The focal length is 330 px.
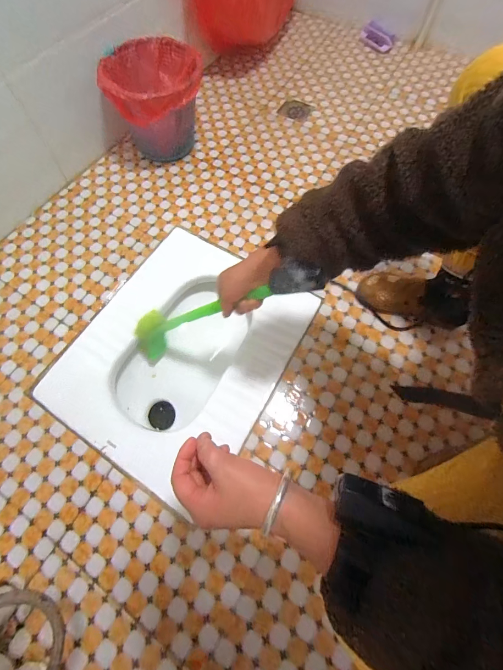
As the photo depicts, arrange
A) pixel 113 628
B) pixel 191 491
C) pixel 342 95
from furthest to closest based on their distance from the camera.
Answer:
pixel 342 95 > pixel 113 628 > pixel 191 491

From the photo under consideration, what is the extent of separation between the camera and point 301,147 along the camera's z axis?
3.157 ft

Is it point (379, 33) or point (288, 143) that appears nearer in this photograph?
point (288, 143)

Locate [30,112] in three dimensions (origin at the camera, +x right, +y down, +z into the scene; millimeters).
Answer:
(-555, -562, 738)

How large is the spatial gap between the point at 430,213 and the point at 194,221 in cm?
66.4

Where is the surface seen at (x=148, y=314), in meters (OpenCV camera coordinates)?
(-0.230, -0.052, 0.714)

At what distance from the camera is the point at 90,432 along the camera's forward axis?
67.5 centimetres

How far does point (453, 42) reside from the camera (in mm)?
1204

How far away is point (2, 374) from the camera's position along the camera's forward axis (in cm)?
70.5

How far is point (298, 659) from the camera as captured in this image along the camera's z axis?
0.57 metres

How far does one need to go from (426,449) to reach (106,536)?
0.62 meters

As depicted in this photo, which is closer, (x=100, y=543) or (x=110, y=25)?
(x=100, y=543)

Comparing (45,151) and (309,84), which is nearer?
(45,151)

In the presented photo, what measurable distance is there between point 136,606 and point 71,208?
2.960 feet

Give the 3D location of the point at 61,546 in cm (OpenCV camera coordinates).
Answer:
(-33.9, 36.9, 60.9)

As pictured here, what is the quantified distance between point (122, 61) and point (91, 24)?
0.12 meters

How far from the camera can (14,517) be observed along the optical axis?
61.7 centimetres

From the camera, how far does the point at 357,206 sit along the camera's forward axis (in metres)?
0.35

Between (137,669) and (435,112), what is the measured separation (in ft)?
5.06

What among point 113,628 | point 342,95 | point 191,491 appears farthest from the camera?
point 342,95

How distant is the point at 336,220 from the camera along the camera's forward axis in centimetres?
37.6

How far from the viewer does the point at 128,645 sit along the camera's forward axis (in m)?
0.57

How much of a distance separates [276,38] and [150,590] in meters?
1.64
